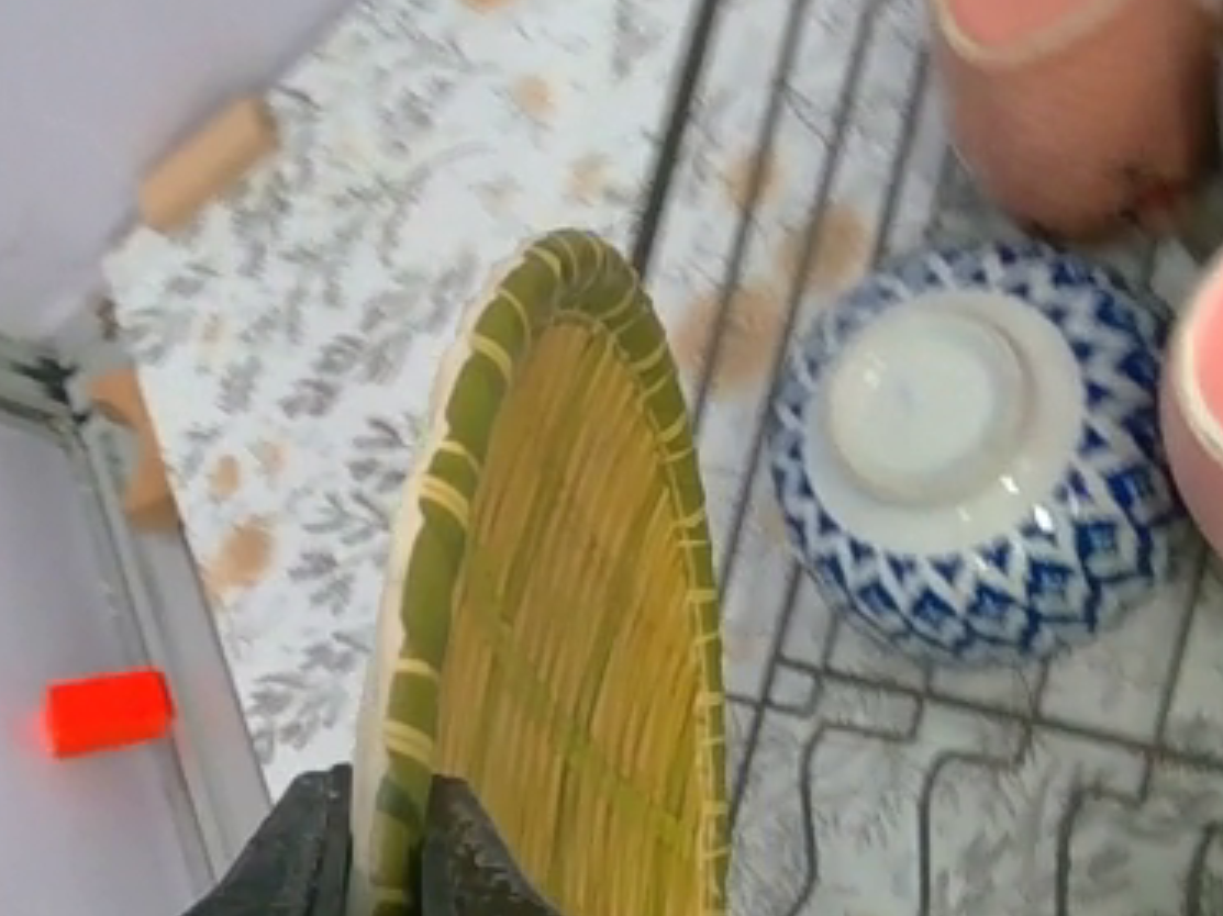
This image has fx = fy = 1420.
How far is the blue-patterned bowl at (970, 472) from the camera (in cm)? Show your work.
Actual span ~ 10.7 cm
Opposite edges: (961, 248), (988, 662)
Span in the image = sqrt((988 - 961)**2 + (662 - 248)**2) = 415 px
Depth = focal length * actual span / span in the image = 1420 * 10.7 / 415 = 36.6 cm
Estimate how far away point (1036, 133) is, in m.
0.331
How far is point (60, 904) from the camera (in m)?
0.581
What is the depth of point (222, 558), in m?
0.605
